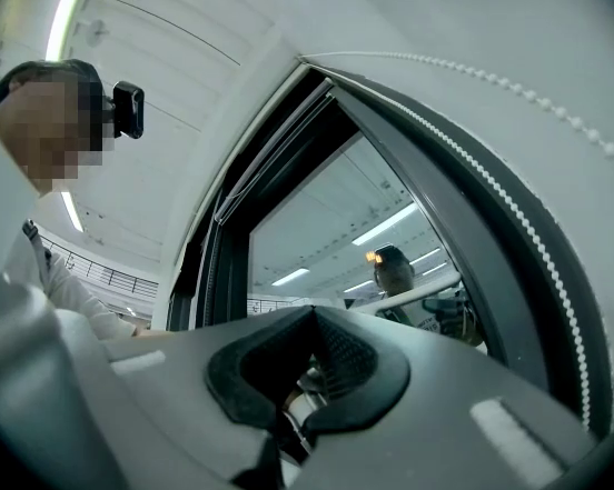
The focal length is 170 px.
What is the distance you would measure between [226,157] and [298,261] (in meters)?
2.82

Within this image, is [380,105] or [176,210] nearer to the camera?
[380,105]

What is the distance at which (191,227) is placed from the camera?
1.78 metres

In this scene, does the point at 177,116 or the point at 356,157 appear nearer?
the point at 177,116

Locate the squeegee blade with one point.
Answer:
[399,297]

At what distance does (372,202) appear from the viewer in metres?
2.34

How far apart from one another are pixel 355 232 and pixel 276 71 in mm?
2691

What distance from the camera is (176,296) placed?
172.5 centimetres

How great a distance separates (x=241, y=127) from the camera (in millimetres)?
981

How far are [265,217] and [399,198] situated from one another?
2.32 meters

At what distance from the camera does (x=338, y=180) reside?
193.0 cm

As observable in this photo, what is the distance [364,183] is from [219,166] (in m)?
1.69

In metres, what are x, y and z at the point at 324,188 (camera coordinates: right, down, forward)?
(0.218, -0.716, 2.023)

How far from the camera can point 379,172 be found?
6.104 feet

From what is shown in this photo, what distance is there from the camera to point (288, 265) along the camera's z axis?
12.540 feet

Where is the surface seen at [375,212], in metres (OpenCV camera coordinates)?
(1.116, -0.511, 2.564)

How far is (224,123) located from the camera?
0.97 m

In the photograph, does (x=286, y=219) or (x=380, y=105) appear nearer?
(x=380, y=105)
